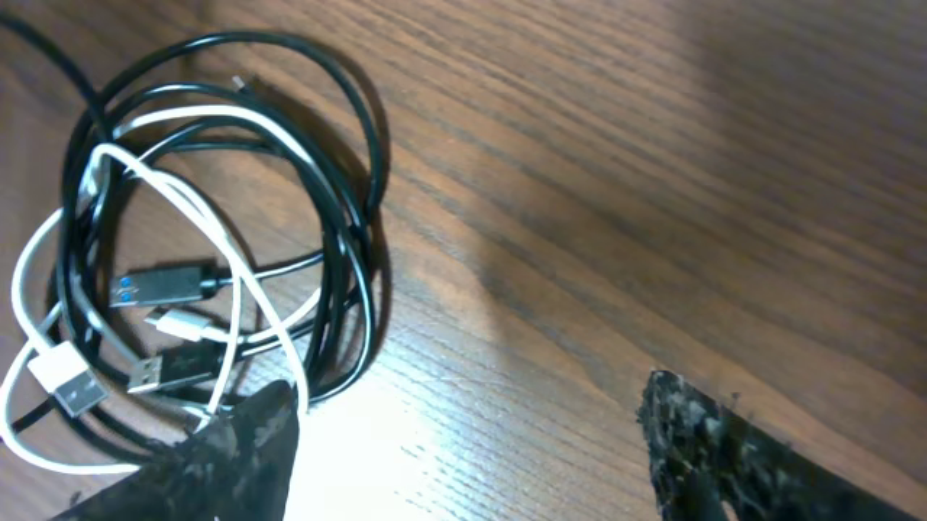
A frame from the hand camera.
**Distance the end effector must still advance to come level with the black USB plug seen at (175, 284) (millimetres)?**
~87 millimetres

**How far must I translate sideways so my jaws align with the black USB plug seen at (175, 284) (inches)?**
left by 4.3 inches

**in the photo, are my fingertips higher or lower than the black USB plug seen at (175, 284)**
lower

